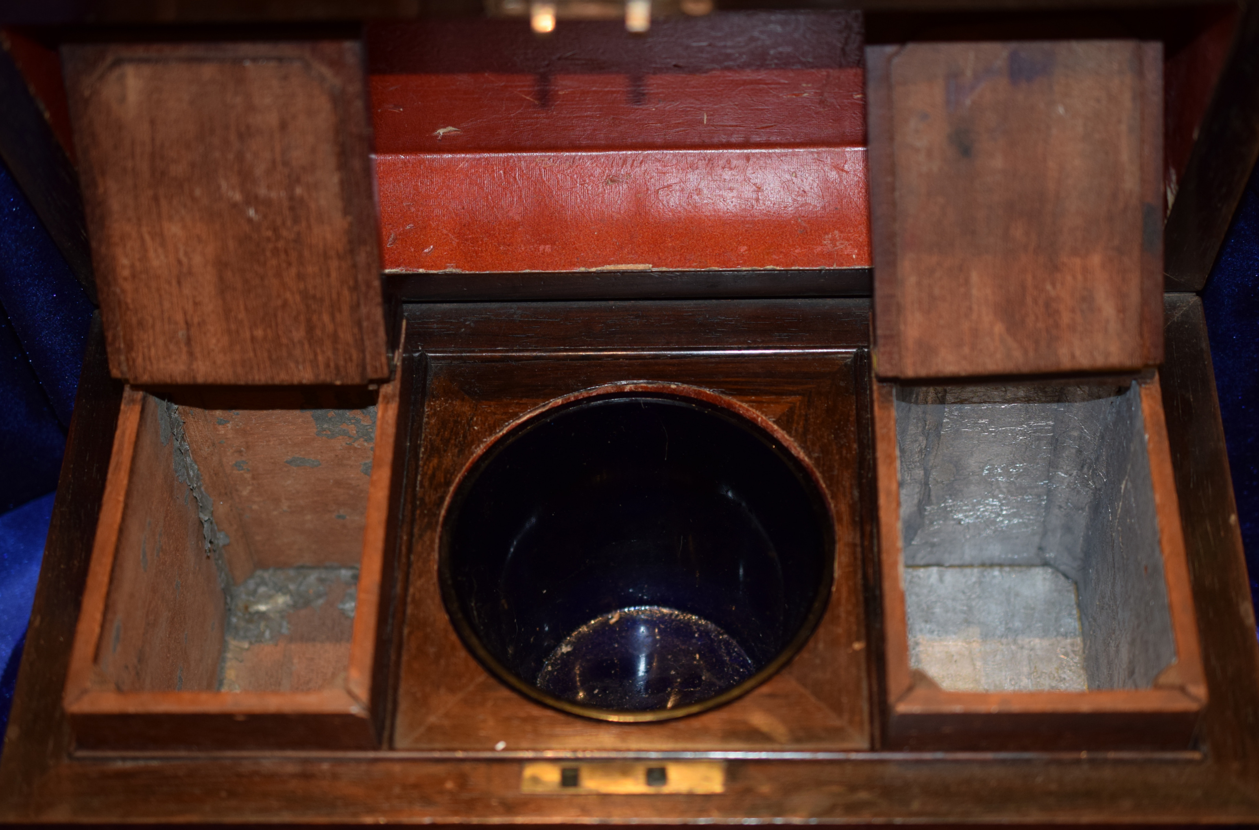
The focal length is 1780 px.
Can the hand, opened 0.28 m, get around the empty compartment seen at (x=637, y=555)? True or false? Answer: True
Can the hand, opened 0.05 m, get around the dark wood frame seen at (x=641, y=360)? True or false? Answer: False
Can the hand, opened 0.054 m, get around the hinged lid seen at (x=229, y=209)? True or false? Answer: False
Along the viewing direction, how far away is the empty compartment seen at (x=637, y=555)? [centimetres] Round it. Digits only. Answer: 58
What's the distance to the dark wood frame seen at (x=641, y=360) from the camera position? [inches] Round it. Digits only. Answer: 20
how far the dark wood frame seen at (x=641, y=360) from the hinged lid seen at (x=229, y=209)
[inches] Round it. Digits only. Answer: 5
